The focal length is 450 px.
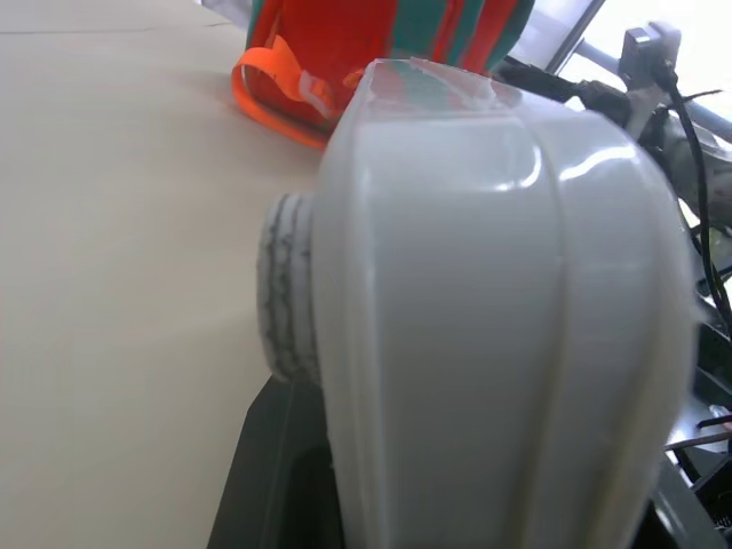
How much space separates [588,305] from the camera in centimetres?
5.3

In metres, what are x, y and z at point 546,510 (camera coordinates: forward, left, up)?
(0.061, -0.025, -0.032)

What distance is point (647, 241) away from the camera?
0.054 meters

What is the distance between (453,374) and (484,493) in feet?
0.063

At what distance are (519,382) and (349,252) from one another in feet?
0.085

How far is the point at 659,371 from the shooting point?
55 millimetres

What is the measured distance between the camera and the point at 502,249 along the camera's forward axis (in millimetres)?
52

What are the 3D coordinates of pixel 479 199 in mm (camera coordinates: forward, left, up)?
(54, -14, 9)

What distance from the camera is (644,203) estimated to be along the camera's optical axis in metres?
0.055

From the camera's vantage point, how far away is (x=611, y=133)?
0.061m

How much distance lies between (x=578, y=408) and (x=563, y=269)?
0.060 feet

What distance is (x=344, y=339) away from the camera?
52 mm

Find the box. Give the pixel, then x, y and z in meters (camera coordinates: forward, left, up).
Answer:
(480, 309), at (0.052, -0.013, -0.004)

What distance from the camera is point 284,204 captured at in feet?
0.199

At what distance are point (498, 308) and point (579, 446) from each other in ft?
0.076
